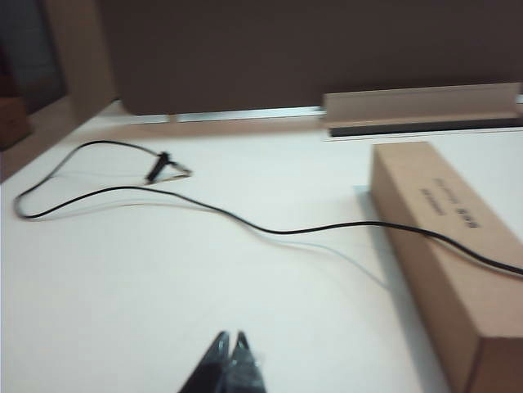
Is the long brown cardboard box at 469,302 less than 25 centimeters away from the gripper tips or not? Return a boolean. -> True
